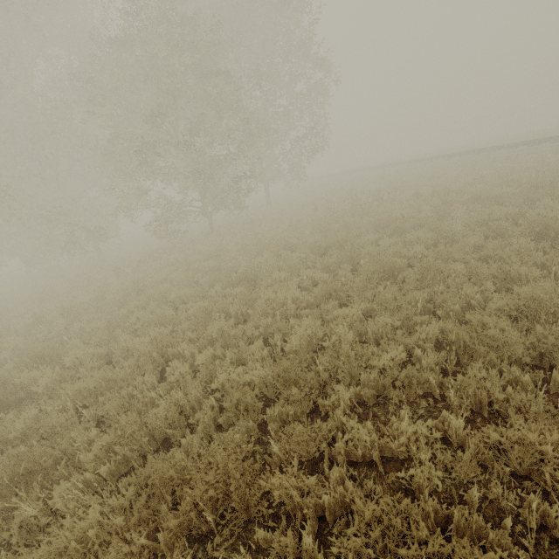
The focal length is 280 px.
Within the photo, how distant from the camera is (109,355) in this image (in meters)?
6.92

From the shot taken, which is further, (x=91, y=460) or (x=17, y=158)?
(x=17, y=158)

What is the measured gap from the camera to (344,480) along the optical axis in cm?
296

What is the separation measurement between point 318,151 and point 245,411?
811 inches

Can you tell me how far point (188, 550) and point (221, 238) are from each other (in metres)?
14.9

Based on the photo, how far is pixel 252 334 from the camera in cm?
622

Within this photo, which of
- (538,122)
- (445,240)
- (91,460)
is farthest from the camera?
(538,122)

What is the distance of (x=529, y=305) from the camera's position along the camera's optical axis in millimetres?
4398

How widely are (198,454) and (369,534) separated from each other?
240 centimetres

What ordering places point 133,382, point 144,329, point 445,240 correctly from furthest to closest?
1. point 445,240
2. point 144,329
3. point 133,382

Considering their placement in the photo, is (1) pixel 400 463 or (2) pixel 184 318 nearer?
(1) pixel 400 463

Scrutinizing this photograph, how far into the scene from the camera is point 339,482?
2.84 meters

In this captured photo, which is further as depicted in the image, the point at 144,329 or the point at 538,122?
the point at 538,122

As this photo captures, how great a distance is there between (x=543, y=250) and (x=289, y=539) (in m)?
7.77

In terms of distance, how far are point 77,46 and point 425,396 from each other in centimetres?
2473

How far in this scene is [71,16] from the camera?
18672 mm

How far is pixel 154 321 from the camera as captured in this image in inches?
302

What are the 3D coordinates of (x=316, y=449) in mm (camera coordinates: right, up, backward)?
(423, -1937, -3188)

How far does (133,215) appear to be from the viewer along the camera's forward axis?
15547mm

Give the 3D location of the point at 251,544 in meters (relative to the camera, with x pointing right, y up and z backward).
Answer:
(-0.27, -2.54, -2.67)

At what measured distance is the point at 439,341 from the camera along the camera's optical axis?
471 centimetres

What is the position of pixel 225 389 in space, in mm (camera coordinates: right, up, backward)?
(-920, -1892, -4785)
